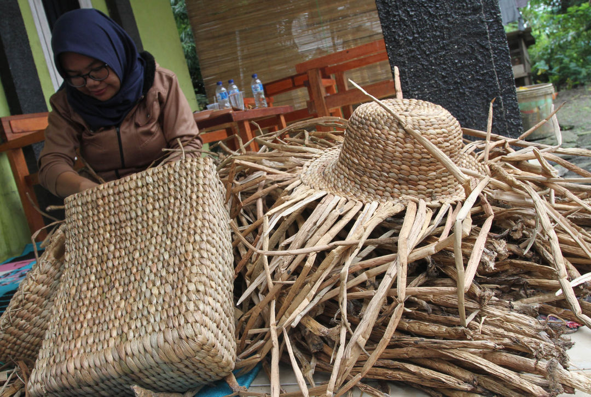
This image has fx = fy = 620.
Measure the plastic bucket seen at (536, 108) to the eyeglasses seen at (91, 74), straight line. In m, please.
2.66 m
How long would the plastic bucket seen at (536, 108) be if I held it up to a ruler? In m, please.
0.31 m
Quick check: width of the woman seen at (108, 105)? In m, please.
0.42 m
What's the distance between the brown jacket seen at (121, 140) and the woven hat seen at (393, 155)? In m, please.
0.94 m
